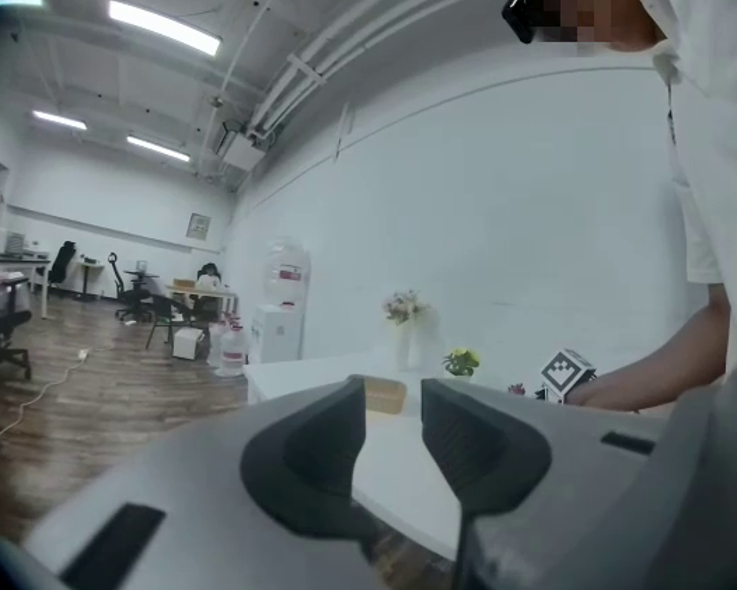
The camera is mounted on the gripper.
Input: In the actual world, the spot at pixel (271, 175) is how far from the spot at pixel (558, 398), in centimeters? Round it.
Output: 359 cm or so.
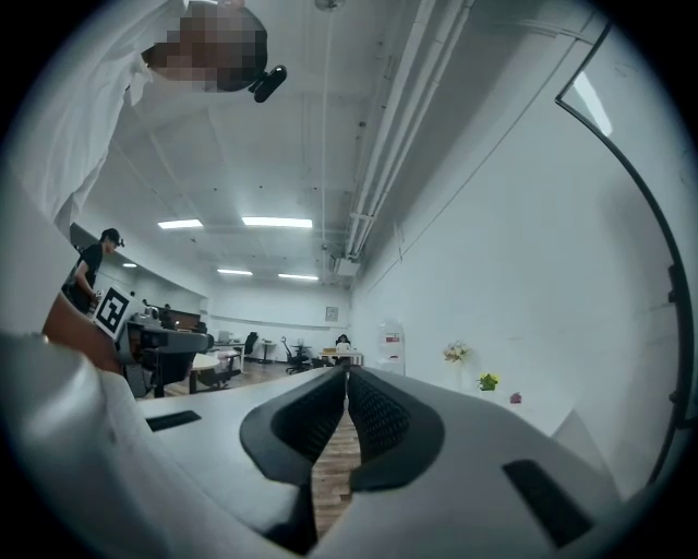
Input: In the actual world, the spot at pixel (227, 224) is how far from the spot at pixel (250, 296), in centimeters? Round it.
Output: 297 cm or so.
